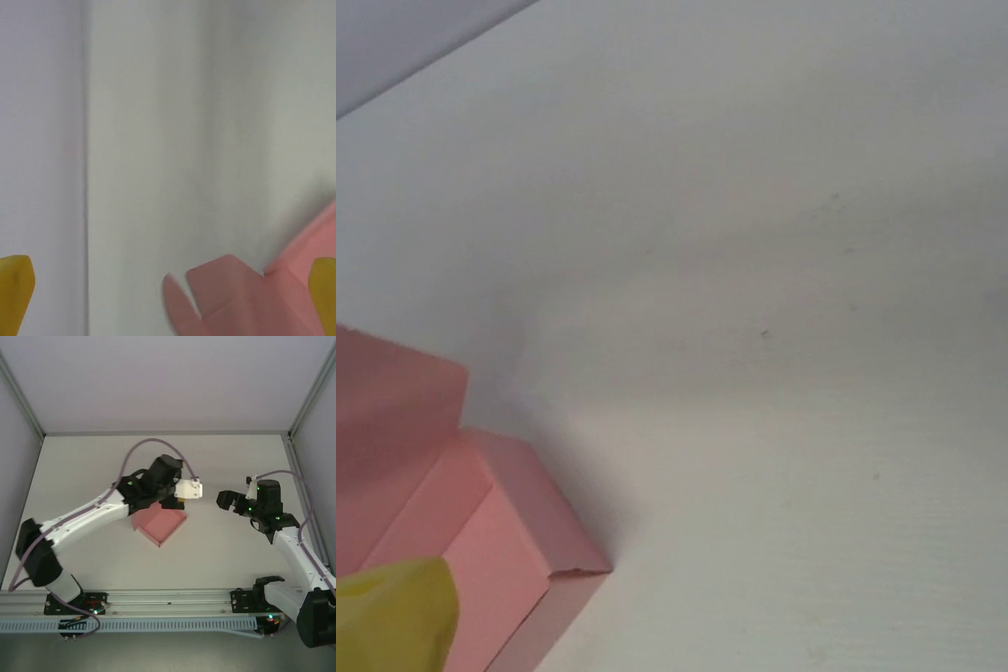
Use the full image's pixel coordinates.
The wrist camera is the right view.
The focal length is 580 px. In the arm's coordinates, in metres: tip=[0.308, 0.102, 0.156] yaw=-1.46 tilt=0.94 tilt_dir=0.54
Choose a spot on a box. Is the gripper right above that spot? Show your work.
Box: at (417, 470)
Going straight down, the gripper lands at: (926, 569)
Offset right in the image ≈ -0.234 m
Offset up in the image ≈ 0.049 m
Image right, in the arm's axes = (cos(yaw), sin(yaw)) = (cos(-1.46), sin(-1.46)) = (0.111, -0.994)
Image up, in the arm's axes = (-sin(yaw), cos(yaw)) = (0.994, 0.111)
Move = offset right · image right + offset up · image up = -0.234 · (0.111, -0.994) + 0.049 · (0.994, 0.111) = (0.023, 0.238) m
Goal = tip + move = (0.308, 0.102) + (0.023, 0.238) = (0.331, 0.340) m
Length of the move = √(0.023² + 0.238²) = 0.239 m
Lined up (within 0.02 m)? 0.239 ≥ 0.02, so no
